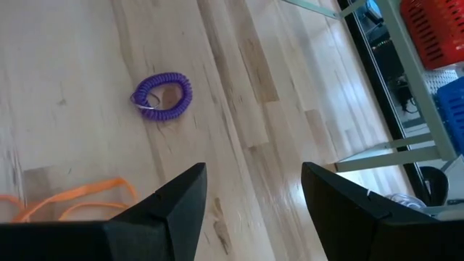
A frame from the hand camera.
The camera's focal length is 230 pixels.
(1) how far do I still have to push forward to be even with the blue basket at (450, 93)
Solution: around 0.140m
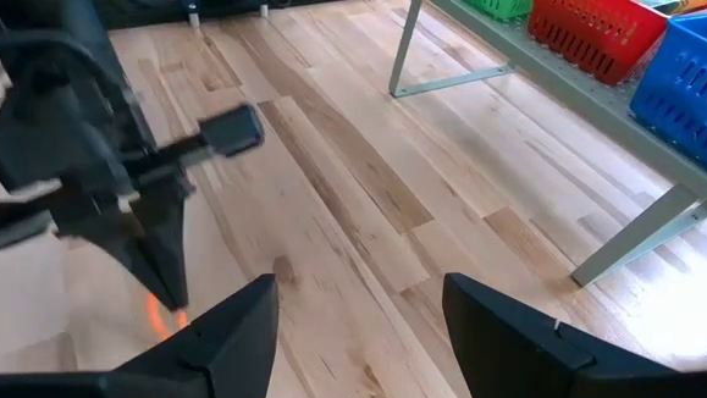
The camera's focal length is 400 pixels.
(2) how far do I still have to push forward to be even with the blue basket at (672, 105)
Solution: around 0.160m
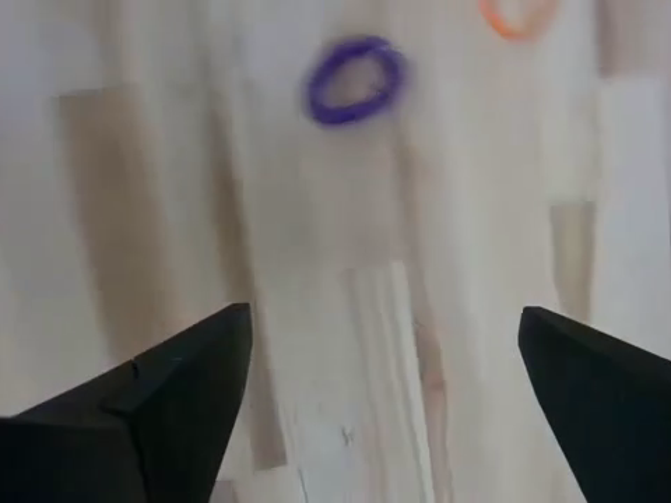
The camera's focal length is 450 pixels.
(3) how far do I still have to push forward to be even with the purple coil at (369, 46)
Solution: around 0.180m
